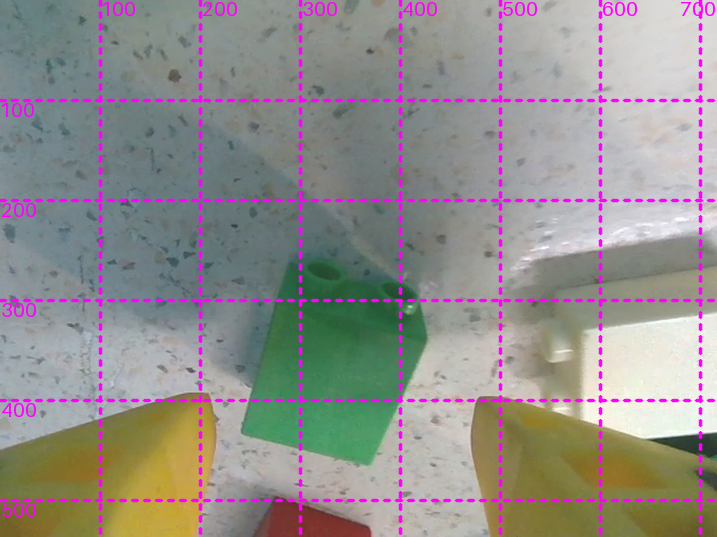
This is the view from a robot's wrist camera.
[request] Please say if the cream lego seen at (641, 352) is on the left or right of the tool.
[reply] Right.
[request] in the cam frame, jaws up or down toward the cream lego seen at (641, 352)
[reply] Up.
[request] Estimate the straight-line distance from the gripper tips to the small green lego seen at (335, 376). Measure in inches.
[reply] Around 0.4 inches.
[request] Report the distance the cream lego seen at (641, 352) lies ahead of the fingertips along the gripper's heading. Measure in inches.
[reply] Around 0.2 inches.
